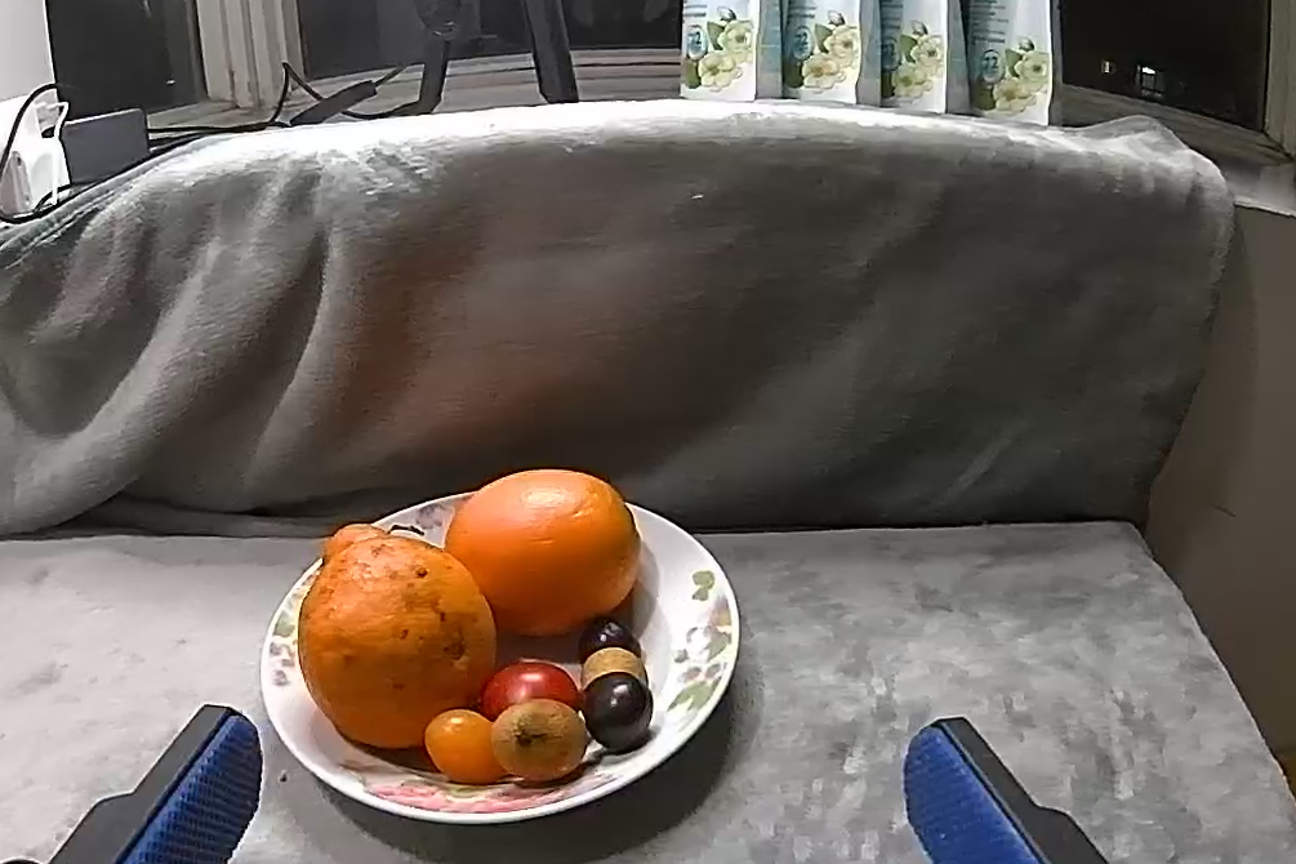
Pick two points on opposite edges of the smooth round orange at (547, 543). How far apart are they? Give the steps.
Physical size: about 6.3 cm
Edges: (503, 477), (596, 616)
Size in pixels = sqrt((596 - 503)^2 + (616 - 477)^2) = 167 px
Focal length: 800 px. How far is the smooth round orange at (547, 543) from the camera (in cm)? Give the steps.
Distance = focal length * physical size / size in pixels = 800 * 6.3 / 167 = 30.2 cm
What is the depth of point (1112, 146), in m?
0.284
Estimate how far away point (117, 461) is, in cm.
37.3
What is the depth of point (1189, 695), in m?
0.249
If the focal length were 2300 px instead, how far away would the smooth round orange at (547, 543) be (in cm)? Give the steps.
Distance = focal length * physical size / size in pixels = 2300 * 6.3 / 167 = 86.8 cm
